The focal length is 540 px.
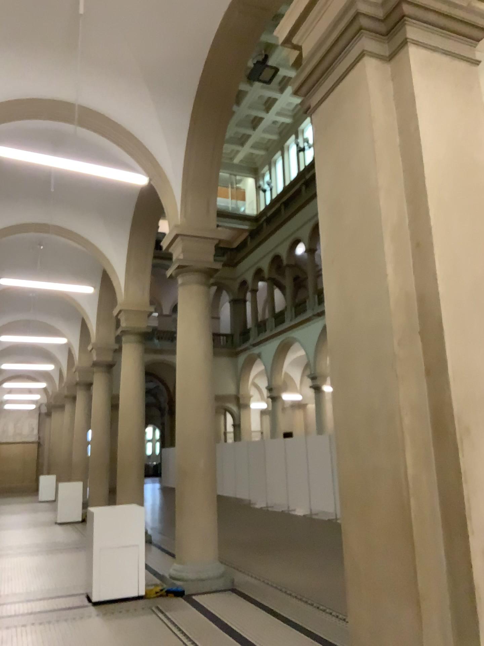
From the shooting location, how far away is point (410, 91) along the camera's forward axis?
10.4 feet

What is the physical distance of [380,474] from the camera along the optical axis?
291 centimetres

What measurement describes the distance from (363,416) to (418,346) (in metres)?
0.53

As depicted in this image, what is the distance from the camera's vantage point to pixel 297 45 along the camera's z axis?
3.95 m

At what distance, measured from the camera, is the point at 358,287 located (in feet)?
10.4

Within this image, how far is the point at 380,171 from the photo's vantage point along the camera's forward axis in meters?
3.14

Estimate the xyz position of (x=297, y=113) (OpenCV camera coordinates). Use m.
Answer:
(0.40, -1.52, 3.99)

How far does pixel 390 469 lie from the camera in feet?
9.31

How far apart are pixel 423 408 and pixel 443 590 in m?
0.85

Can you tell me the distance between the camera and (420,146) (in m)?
3.09

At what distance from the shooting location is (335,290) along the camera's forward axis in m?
3.38

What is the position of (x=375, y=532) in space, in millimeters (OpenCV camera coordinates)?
(709, 1128, 2898)

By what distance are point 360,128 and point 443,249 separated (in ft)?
3.02

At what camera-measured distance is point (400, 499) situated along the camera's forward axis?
8.96 feet

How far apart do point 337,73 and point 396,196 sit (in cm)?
103

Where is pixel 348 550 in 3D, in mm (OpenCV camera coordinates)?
(588, 1281, 3037)
